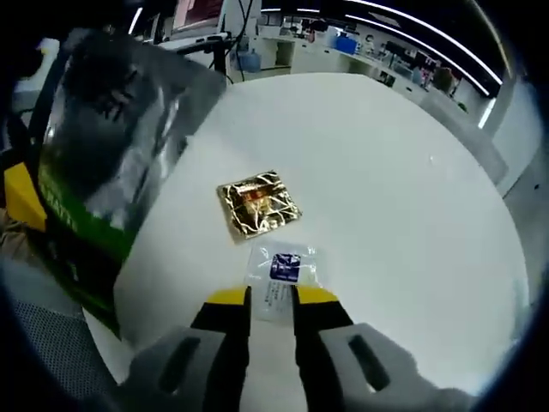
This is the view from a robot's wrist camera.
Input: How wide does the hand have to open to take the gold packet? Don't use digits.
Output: Six centimetres.
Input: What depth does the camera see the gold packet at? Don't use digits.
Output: Seventeen centimetres.
